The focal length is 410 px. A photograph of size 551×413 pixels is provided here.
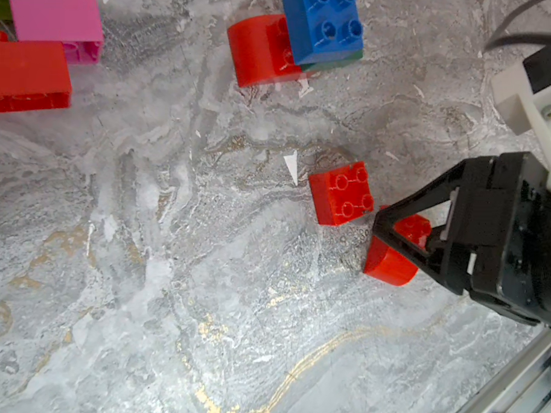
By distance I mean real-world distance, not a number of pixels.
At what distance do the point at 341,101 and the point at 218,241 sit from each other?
12.0 cm

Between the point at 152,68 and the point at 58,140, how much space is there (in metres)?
0.058

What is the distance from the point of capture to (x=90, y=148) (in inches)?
7.96

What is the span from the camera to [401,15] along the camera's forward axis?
29.4 centimetres

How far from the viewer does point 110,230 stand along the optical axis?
0.206 m

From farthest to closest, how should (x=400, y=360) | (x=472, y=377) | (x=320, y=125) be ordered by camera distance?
1. (x=472, y=377)
2. (x=400, y=360)
3. (x=320, y=125)

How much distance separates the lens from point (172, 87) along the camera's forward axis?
0.722ft

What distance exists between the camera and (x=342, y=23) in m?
0.202

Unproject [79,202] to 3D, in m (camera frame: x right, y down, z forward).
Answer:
(-0.094, -0.002, 0.200)

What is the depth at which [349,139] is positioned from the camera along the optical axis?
0.894 feet

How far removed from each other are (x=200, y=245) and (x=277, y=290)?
0.055 m

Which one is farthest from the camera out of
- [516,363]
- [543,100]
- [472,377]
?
[516,363]

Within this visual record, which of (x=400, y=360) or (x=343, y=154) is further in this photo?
(x=400, y=360)

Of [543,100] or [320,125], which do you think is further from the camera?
[320,125]

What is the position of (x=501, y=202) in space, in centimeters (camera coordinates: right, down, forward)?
(11.0, -0.2, 19.5)

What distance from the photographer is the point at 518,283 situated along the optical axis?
18.8cm

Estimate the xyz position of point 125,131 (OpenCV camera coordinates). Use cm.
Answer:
(-7.6, -3.5, 20.9)

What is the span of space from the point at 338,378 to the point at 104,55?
22.7cm

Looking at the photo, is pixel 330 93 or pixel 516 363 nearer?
pixel 330 93

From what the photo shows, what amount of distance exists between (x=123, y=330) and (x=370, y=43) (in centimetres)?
23.0

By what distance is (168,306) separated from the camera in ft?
0.717

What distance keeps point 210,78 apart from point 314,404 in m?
0.198

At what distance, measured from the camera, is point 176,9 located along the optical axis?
22.1 centimetres
